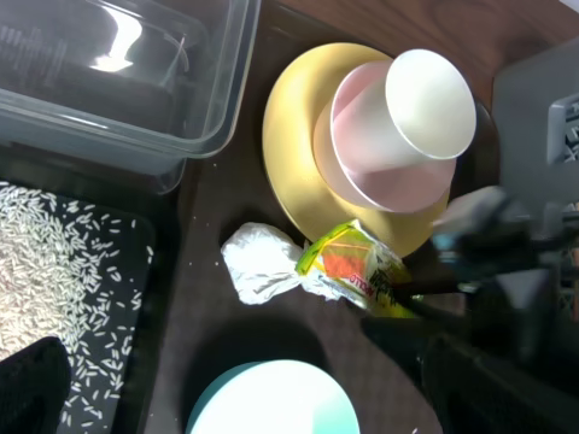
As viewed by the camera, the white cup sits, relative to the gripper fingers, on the right.
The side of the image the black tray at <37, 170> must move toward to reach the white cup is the right.
